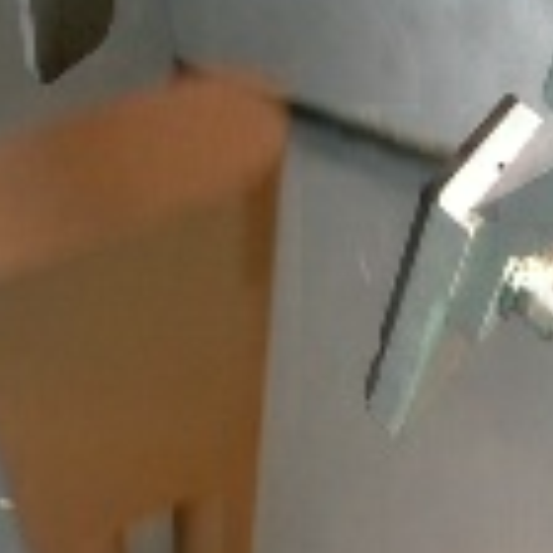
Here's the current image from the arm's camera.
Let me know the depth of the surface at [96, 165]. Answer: Approximately 13 centimetres
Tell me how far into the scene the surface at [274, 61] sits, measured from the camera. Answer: Approximately 37 centimetres
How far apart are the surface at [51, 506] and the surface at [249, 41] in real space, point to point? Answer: Approximately 25 centimetres
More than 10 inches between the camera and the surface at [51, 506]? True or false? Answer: False
